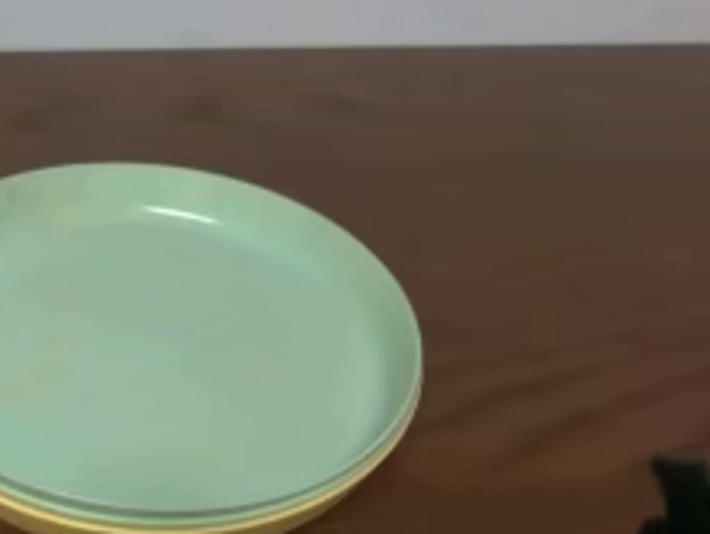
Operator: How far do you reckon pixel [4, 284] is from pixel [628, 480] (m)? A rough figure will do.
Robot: Approximately 0.22 m.
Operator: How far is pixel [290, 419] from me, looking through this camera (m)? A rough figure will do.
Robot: It's 0.36 m away.
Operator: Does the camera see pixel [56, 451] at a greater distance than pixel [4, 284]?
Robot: no
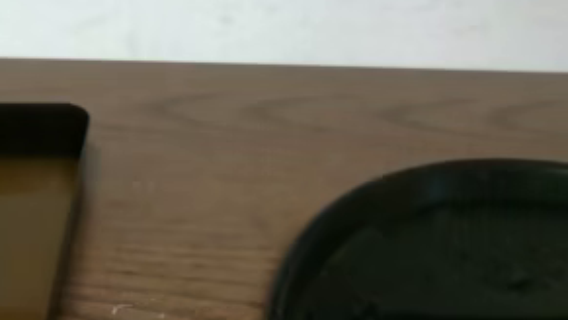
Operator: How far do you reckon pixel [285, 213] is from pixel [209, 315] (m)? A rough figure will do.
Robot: Approximately 0.10 m.
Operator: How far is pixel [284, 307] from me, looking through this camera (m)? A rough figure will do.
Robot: It's 0.32 m away.
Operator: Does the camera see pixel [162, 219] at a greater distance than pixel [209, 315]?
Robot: yes
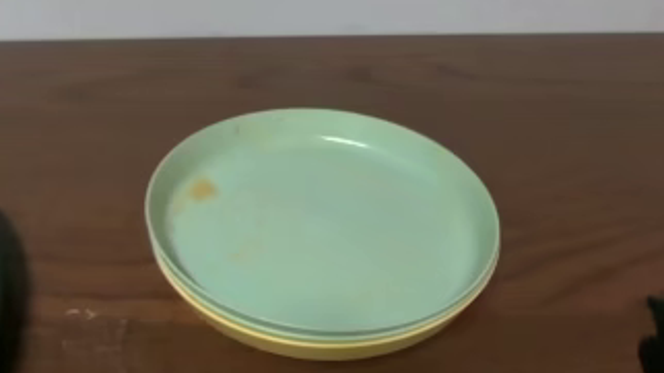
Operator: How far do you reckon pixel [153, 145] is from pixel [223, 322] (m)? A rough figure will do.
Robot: Approximately 0.18 m.
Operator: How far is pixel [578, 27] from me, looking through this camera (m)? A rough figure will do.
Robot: It's 0.63 m away.
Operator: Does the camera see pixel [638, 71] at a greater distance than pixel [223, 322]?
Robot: yes
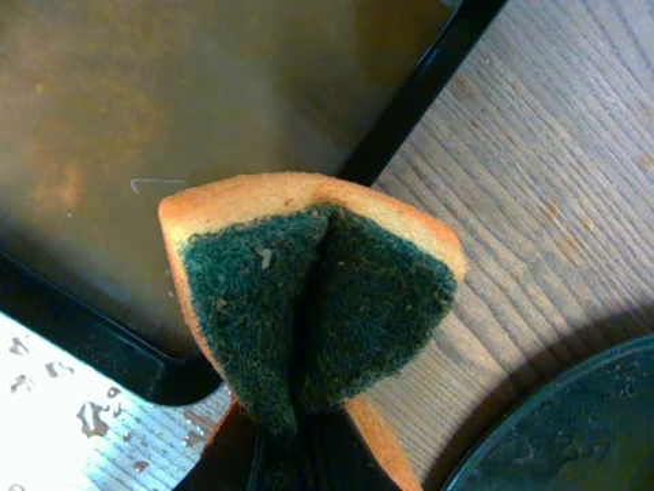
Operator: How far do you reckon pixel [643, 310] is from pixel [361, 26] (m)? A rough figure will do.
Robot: Approximately 0.24 m.
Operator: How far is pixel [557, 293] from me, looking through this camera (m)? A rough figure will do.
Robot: It's 0.27 m away.
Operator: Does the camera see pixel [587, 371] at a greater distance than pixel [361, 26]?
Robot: yes
